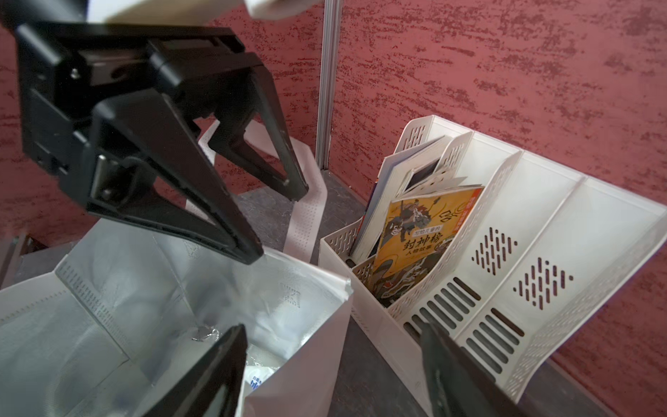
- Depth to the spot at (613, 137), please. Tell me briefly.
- 30.2 cm, roughly.
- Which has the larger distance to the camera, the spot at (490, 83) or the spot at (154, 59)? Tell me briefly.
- the spot at (490, 83)
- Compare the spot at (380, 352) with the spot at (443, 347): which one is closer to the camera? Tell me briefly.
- The closer one is the spot at (443, 347).
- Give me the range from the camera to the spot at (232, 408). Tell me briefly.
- It's 8.5 cm away.
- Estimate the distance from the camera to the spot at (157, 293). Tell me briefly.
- The camera is 28.2 cm from the spot at (157, 293).
